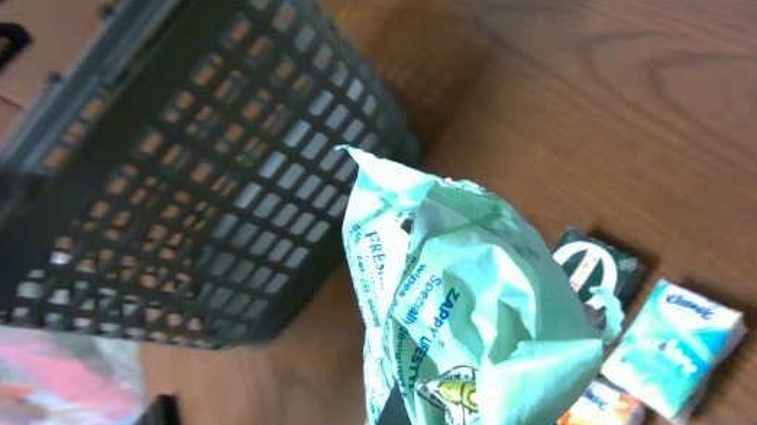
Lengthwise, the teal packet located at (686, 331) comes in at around 0.072 m.
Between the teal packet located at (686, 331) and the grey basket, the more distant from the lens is the grey basket.
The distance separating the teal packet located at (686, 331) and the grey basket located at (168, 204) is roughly 0.398 m.
